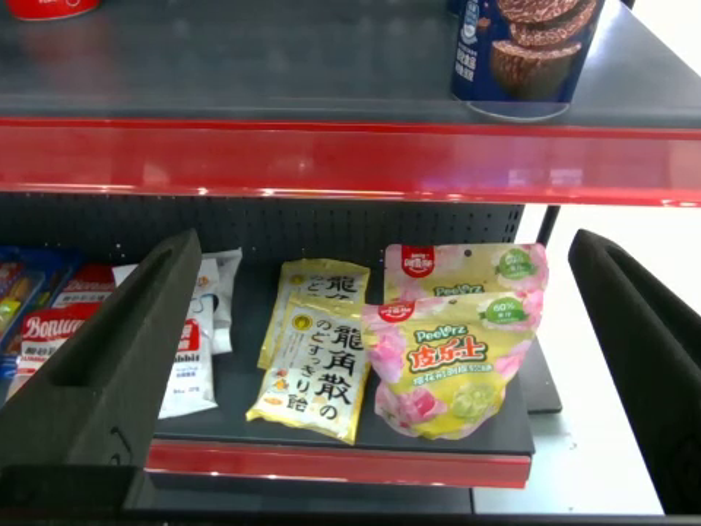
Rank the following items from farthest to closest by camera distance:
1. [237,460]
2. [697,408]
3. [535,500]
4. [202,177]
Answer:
[535,500] → [237,460] → [202,177] → [697,408]

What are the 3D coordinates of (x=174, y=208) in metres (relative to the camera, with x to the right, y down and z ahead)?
(-0.267, -0.083, 0.722)

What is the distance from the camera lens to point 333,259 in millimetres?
771

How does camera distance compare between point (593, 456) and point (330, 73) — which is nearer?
point (330, 73)

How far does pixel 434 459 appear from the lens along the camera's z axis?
22.63 inches

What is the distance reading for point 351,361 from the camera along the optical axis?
62.8 centimetres

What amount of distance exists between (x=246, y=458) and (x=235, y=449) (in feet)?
0.06

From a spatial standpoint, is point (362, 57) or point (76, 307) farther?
point (76, 307)

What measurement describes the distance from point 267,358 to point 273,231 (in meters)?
0.20

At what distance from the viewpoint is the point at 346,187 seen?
10.08 inches

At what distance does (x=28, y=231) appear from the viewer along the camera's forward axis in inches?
29.72

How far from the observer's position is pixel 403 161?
0.822ft

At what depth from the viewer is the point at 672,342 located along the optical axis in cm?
9.2

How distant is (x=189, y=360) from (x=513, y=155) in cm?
50.0

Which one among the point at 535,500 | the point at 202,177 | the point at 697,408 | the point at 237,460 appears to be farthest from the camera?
the point at 535,500

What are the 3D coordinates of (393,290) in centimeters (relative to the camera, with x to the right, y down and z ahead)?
(4.4, 2.8, 50.1)

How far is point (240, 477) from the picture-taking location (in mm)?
598

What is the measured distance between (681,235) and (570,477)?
1.00 metres

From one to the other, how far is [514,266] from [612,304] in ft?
1.35

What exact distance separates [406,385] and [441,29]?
0.34 meters

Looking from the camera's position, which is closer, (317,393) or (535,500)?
(317,393)

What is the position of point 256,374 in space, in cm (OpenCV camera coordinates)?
(-12.6, 14.8, 63.6)

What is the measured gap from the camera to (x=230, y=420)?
0.59 metres
